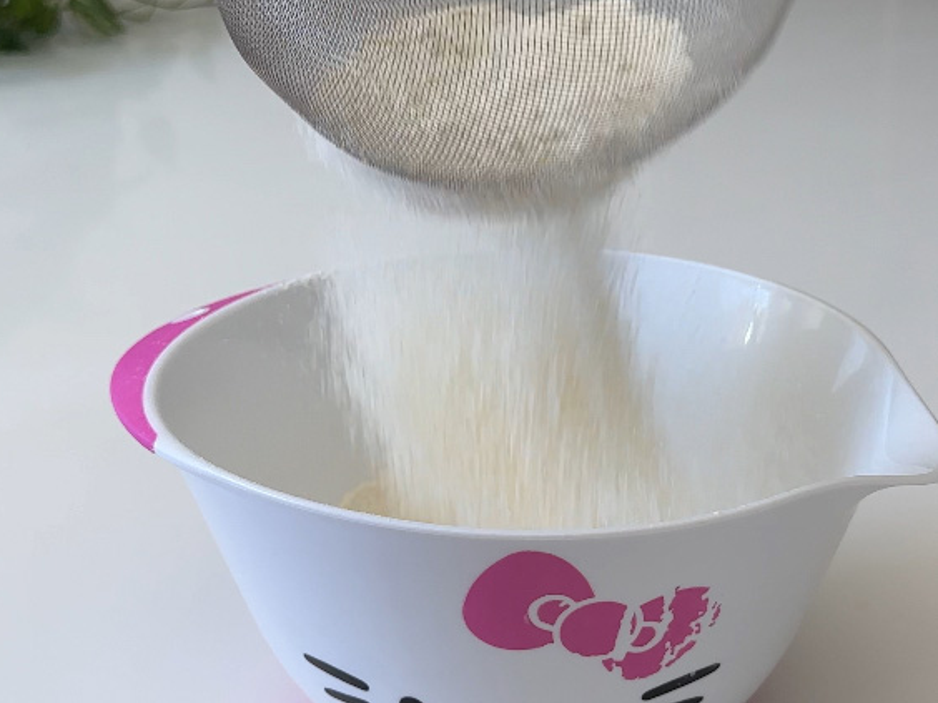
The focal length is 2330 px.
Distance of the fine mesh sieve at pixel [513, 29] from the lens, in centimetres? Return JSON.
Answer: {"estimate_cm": 63.8}
